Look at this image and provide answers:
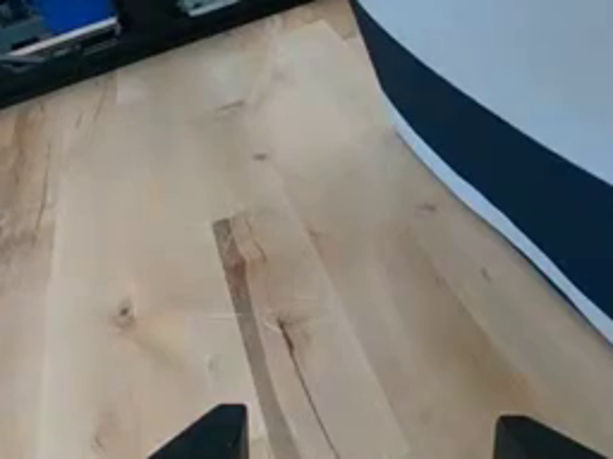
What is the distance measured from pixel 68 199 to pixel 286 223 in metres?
0.170

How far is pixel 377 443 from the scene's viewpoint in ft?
0.852

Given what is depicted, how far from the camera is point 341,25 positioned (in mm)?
628

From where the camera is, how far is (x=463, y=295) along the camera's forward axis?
31.4 centimetres

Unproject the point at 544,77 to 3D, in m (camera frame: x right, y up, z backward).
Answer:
(0.064, 0.040, -0.213)

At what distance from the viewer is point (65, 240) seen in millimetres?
447

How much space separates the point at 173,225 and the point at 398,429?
0.207m

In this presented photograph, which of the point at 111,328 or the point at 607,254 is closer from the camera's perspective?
the point at 607,254

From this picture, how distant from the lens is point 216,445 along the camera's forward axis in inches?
3.45

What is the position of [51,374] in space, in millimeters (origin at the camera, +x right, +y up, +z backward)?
(-114, -65, -341)

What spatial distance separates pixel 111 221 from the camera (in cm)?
45.3

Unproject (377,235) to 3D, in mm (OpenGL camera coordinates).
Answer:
(33, -4, -368)

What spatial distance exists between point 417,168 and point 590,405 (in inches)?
7.35

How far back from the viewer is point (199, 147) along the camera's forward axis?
1.668 ft

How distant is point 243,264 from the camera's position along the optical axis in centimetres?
37.7

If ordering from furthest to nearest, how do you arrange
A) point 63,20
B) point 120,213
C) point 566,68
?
point 63,20
point 120,213
point 566,68

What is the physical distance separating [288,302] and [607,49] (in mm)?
194

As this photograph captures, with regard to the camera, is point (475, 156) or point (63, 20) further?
point (63, 20)

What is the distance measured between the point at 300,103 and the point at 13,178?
0.209m

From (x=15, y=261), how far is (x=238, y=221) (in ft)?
0.441

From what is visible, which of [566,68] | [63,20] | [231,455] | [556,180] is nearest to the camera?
[231,455]

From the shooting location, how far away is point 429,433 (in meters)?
0.258

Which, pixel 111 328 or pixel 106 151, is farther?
pixel 106 151
